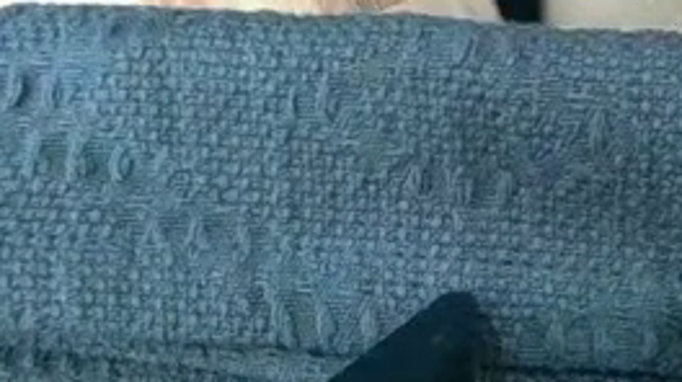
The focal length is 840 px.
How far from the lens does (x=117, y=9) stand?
140 millimetres

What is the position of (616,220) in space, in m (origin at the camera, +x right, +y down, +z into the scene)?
(0.037, 0.004, 0.109)

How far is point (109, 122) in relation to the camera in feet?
0.44

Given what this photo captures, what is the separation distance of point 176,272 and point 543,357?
5.2 cm

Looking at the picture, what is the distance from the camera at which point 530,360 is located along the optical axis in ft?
0.35

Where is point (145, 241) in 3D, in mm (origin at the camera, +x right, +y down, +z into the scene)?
(-26, 7, 126)

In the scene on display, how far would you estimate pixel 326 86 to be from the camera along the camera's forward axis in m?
0.12

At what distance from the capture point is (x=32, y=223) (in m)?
0.13

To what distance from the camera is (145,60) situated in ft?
0.44

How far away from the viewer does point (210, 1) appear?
0.583ft

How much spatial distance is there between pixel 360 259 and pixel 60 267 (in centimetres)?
4.2

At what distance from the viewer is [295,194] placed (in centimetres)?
12.2

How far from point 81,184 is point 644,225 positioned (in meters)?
0.08

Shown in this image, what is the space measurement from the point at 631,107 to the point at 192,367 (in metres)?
0.07

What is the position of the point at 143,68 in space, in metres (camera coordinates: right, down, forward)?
(-0.029, -0.018, 0.134)

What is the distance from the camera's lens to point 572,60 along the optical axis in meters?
0.12

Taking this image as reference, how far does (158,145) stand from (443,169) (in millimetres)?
42

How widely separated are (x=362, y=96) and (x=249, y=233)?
0.03 metres
